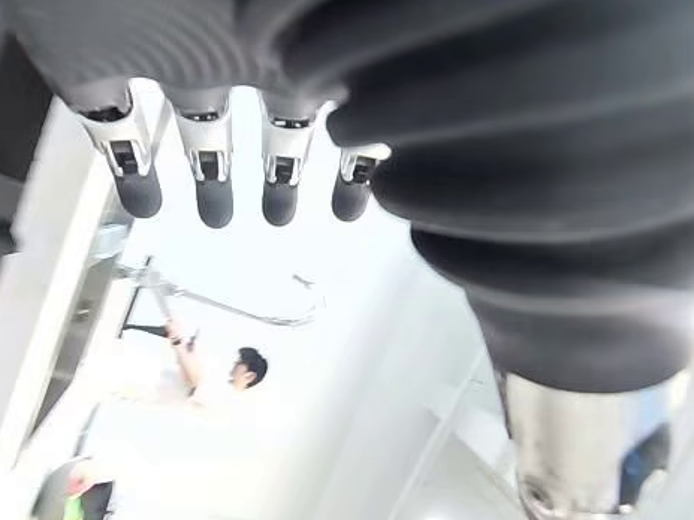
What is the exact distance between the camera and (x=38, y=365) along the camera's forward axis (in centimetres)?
51.1

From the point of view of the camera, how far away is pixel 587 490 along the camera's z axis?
0.326 ft

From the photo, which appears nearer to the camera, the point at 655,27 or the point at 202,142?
the point at 655,27

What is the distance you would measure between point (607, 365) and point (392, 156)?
1.94 inches

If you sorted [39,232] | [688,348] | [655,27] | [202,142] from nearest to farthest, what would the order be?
[655,27] < [688,348] < [202,142] < [39,232]

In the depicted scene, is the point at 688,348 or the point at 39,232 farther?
the point at 39,232

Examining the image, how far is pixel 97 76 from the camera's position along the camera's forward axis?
0.274ft

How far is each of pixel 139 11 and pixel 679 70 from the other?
0.071 metres

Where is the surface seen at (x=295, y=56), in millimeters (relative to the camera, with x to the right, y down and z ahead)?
(-7, -29, 64)

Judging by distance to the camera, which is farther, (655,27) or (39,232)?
(39,232)

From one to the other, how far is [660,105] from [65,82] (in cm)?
9.7

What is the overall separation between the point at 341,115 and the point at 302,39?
0.52 inches

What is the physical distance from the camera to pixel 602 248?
64mm

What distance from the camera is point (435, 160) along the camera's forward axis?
64 millimetres

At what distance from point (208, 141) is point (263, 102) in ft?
0.078

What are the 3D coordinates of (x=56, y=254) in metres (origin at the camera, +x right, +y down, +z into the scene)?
(-0.314, -0.006, 0.468)

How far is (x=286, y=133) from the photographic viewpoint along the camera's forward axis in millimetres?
144

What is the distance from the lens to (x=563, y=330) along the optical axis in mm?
75

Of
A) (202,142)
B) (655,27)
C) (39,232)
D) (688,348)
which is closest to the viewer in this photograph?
(655,27)

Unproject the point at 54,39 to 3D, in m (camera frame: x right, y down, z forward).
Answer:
(-0.049, -0.037, 0.073)

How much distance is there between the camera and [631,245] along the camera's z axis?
64mm

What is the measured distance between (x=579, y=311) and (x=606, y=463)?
45 mm

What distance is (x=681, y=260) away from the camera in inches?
2.59
